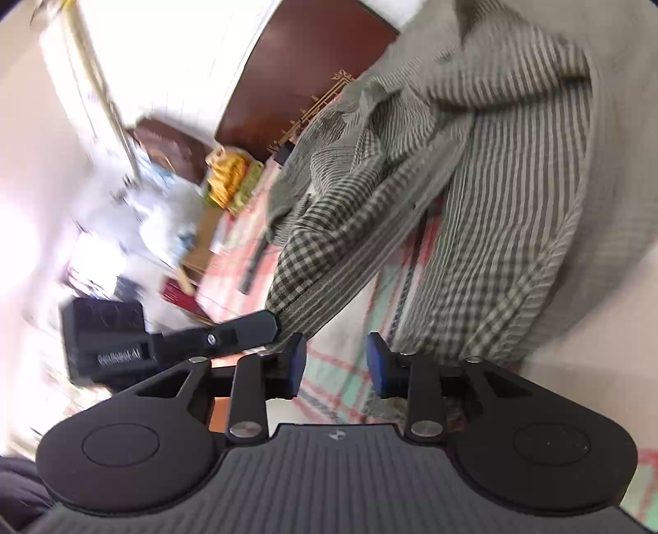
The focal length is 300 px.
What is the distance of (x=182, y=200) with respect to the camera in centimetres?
143.5

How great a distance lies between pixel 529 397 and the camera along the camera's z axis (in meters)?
0.062

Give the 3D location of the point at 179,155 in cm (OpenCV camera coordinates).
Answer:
(-62.8, -44.7, 107.6)

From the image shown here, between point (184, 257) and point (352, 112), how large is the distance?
120.8cm

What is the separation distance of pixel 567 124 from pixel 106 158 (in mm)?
2427

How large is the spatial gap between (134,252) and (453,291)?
2.616 meters

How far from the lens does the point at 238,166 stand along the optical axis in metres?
1.061

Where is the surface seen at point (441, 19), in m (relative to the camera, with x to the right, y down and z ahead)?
(0.145, -0.342, 0.309)

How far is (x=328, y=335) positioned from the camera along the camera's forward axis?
27.7cm

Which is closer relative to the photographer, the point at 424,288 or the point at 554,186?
the point at 554,186

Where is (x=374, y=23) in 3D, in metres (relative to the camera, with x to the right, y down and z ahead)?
(0.072, -0.456, 0.446)

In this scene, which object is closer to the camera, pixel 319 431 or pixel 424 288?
pixel 319 431

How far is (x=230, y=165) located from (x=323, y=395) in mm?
1013

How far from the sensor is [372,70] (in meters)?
0.448

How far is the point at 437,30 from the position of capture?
310 mm

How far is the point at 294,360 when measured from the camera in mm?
101

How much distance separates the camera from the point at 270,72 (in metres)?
0.666

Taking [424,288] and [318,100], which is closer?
[424,288]

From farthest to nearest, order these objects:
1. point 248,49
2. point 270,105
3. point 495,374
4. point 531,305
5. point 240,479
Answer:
1. point 270,105
2. point 248,49
3. point 531,305
4. point 495,374
5. point 240,479

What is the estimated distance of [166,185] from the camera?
71.01 inches

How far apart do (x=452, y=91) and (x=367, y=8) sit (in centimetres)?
41.4

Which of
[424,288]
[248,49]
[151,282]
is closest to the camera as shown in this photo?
[424,288]

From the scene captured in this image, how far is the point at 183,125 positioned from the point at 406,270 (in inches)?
48.13
